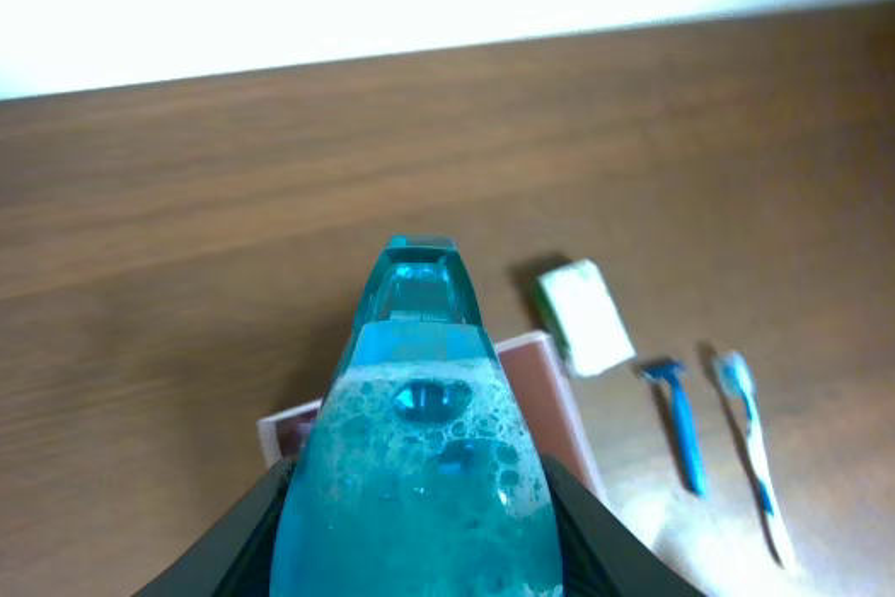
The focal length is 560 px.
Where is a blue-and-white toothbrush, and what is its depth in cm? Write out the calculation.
Pixel: (732, 369)
Endpoints: (726, 353), (795, 562)
Size in the image = √((795 − 726)² + (562 − 353)²) = 220 px
Real size ≈ 19.5 cm
Depth = focal length × real size / size in the image = 560 × 19.5 / 220 = 49.6 cm
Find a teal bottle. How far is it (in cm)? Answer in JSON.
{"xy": [416, 519], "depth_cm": 6.7}
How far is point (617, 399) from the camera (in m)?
0.48
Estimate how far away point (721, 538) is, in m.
0.48
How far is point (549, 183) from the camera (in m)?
0.51
